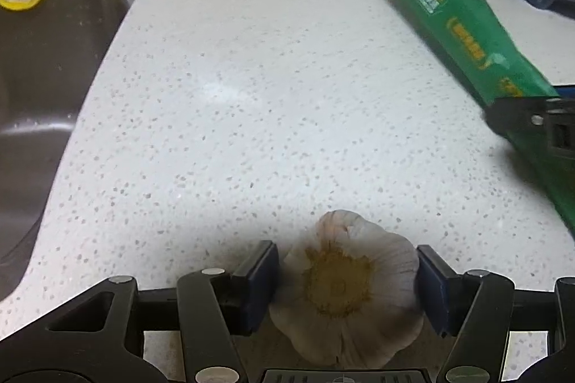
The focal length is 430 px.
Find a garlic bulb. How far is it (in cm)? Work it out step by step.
Location: (348, 295)
Endpoints: (281, 262), (421, 332)
Size in pixels = √((421 - 281)² + (332 - 262)²) = 157 px
Actual size ≈ 4.9 cm
Distance from the camera = focal length · actual size / size in pixels = 430 · 4.9 / 157 = 13.4 cm
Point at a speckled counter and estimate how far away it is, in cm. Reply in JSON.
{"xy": [254, 93], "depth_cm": 24.0}
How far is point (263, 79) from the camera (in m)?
0.25
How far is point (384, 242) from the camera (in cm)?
13.4
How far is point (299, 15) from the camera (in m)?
0.30
